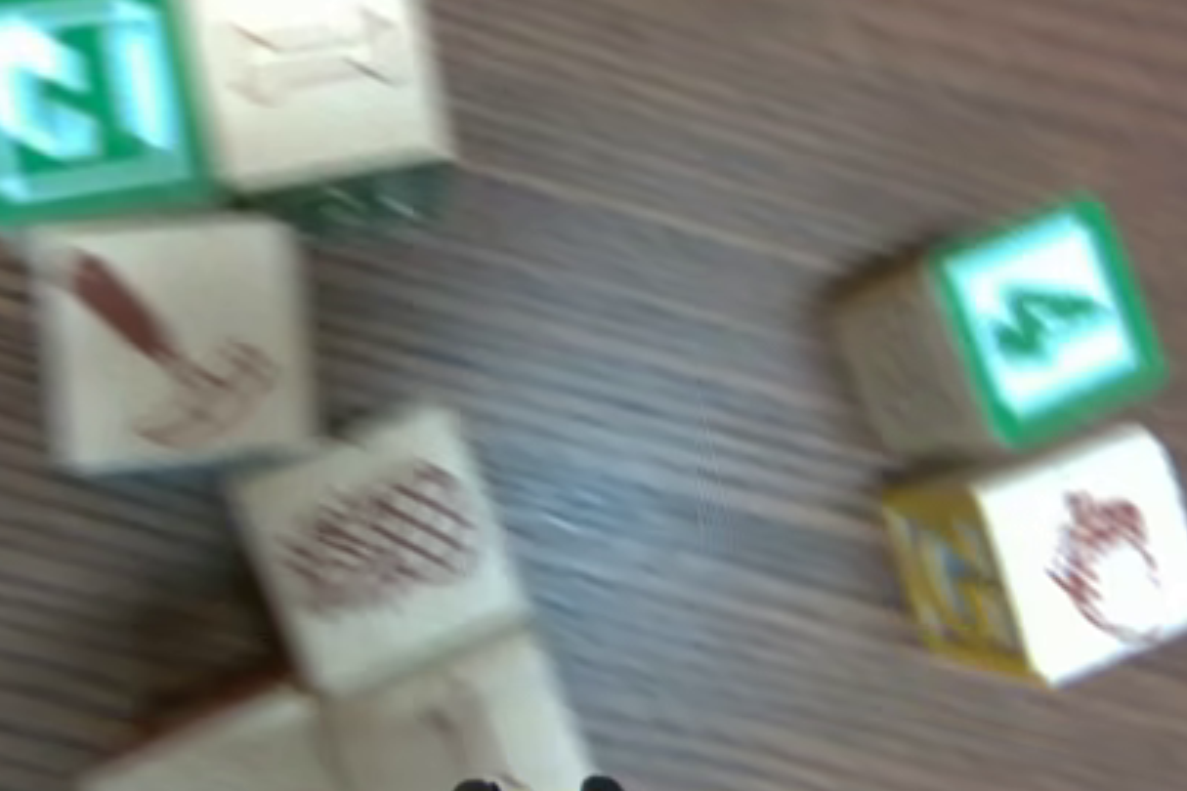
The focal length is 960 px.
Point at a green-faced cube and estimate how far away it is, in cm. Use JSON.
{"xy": [1006, 350], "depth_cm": 13.6}
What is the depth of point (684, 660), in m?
0.16
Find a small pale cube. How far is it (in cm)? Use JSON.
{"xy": [171, 294], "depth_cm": 12.0}
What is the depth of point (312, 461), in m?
0.12
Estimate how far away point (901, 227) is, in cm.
16.7
